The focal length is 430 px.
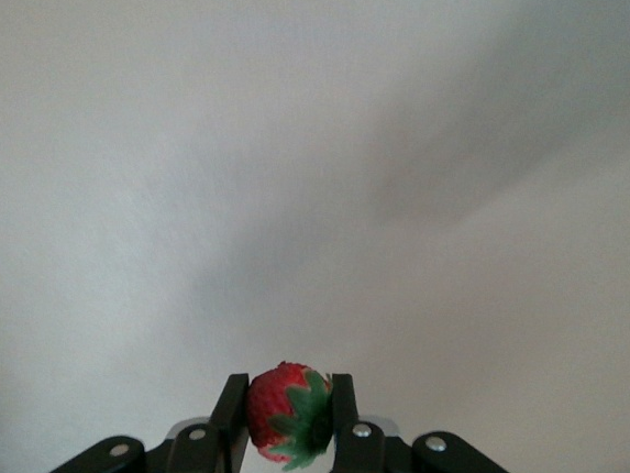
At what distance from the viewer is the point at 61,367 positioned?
33.4 cm

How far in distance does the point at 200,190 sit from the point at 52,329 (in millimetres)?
173

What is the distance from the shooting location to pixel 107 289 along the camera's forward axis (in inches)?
11.57

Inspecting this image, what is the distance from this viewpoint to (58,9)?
0.221m

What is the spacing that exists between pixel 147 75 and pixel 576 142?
229 mm

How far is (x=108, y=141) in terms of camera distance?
0.248 m

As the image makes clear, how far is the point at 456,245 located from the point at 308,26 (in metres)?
0.145

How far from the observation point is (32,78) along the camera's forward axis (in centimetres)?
23.8

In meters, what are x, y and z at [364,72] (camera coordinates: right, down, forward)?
(0.025, -0.084, 0.216)

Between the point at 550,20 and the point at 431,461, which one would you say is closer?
the point at 431,461

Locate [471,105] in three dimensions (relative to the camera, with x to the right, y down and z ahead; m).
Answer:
(0.080, -0.067, 0.217)

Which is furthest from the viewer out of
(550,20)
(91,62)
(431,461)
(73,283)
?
(73,283)

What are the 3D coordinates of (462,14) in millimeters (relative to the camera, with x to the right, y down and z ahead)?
(70, -105, 200)

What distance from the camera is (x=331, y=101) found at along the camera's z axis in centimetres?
22.5

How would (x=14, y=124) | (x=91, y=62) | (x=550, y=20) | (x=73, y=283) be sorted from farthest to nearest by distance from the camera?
(x=73, y=283) > (x=14, y=124) > (x=91, y=62) > (x=550, y=20)

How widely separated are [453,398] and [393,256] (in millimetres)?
121

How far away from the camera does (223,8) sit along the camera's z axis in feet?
0.696

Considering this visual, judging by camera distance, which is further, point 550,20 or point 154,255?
point 154,255

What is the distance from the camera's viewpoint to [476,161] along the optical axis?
22.8 centimetres

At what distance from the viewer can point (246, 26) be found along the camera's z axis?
21.4cm

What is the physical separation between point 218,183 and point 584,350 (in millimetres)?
253

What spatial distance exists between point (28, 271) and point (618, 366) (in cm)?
40.2

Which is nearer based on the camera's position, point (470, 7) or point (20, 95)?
point (470, 7)
